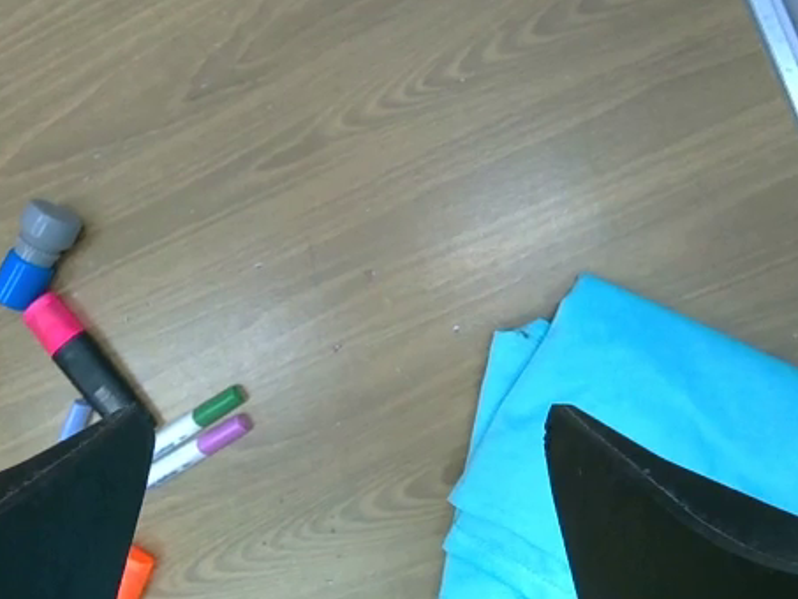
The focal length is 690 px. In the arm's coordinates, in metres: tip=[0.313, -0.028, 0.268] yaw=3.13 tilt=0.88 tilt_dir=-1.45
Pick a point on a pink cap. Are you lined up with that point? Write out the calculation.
Pink cap: at (48, 317)
Where the gripper would land if it went straight down: (434, 364)
Offset right in the picture: about -0.231 m
Offset up in the picture: about 0.030 m
Picture right, in the arm's axes = (cos(yaw), sin(yaw)) = (cos(3.13), sin(3.13)) = (-1.000, 0.012)
Picture up, in the arm's axes = (-sin(yaw), cos(yaw)) = (-0.012, -1.000)
Move = offset right * picture right + offset up * picture up = -0.231 * (-1.000, 0.012) + 0.030 * (-0.012, -1.000) = (0.231, -0.033) m
New position = tip + move = (0.313, -0.028) + (0.231, -0.033) = (0.544, -0.061) m
Length of the move = sqrt(0.231^2 + (-0.033)^2) = 0.233 m
Lined up (within 0.02 m)? 0.233 >= 0.02, so no
